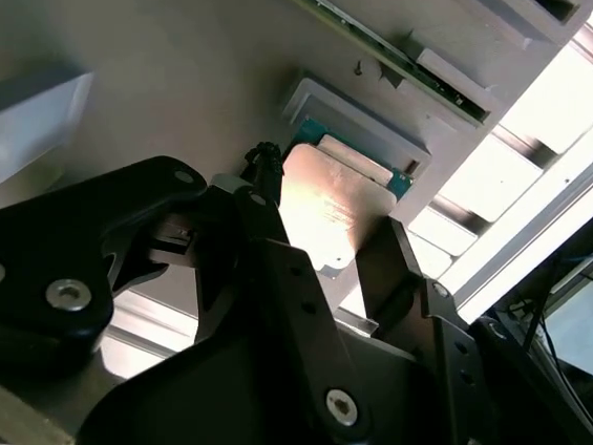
Input: How much distance separates the camera from the black linkage at (299, 330)?
Output: Its depth is about 75 mm.
Input: Given the spot at (403, 330) and the cpu at (332, 209), return the one closer to the camera.
Output: The spot at (403, 330) is closer.
Input: How long would a straight line from the cpu at (332, 209) to the black linkage at (299, 330) be?
Output: 82 mm
